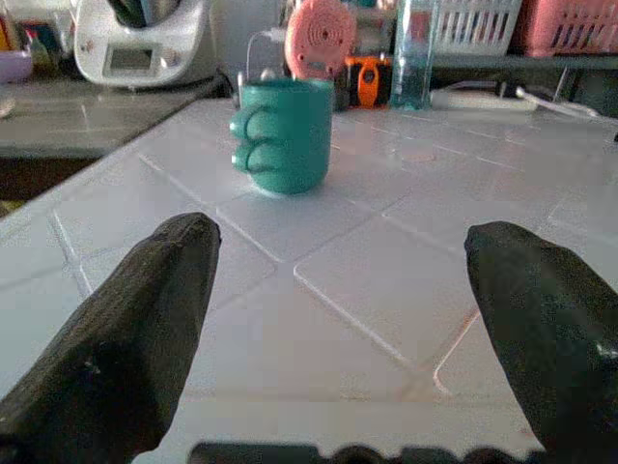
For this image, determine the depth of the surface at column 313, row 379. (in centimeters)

roughly 16.7 cm

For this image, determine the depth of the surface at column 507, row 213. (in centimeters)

roughly 32.1 cm

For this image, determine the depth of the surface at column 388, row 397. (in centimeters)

roughly 16.1 cm

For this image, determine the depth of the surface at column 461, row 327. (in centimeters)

roughly 19.9 cm

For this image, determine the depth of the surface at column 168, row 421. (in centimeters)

roughly 7.1 cm

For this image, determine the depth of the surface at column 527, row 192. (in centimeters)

roughly 36.2 cm

